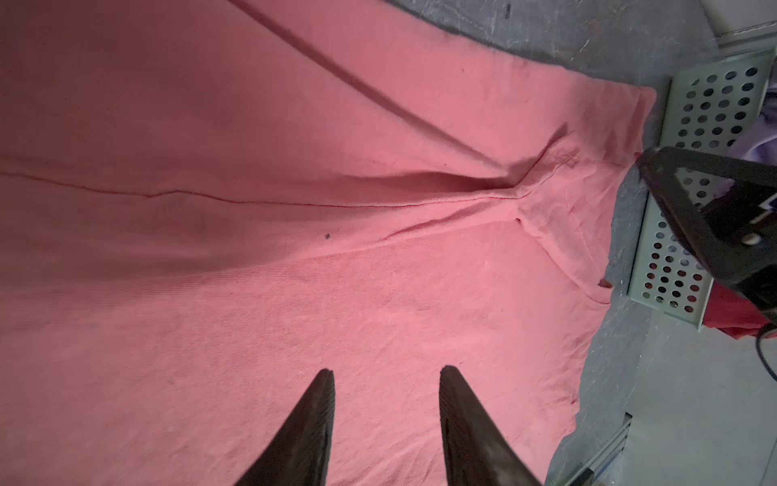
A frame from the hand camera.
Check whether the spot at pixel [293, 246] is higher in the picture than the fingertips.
yes

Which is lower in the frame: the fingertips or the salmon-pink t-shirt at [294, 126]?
the fingertips

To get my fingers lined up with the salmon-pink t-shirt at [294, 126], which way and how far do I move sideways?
left by 41 mm

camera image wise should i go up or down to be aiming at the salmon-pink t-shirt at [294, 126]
up

